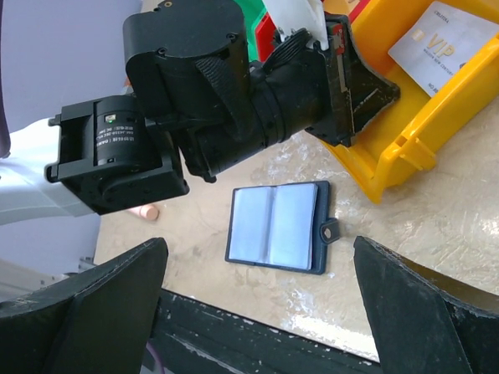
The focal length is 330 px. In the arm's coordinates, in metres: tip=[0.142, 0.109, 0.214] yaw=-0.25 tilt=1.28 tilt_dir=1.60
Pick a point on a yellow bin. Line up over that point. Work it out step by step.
Yellow bin: pixel (398, 145)
Going straight down, the gripper lands at: (417, 271)
Gap right in the image ≈ 0.025 m (measured parallel to the ground, though from here the point appears left of the landing spot)
Gap up in the image ≈ 0.087 m
Image right, in the arm's axes = (cos(yaw), sin(yaw)) = (cos(-0.25), sin(-0.25)) = (0.969, -0.247)
Image up, in the arm's axes = (-sin(yaw), cos(yaw)) = (0.247, 0.969)
Move = gap right * image right + gap up * image up = 0.025 * (0.969, -0.247) + 0.087 * (0.247, 0.969) = (0.046, 0.078) m
New position = tip + move = (0.142, 0.109) + (0.046, 0.078) = (0.188, 0.187) m
Length of the move = sqrt(0.046^2 + 0.078^2) = 0.091 m
Lined up already (within 0.02 m)? 0.091 >= 0.02, so no
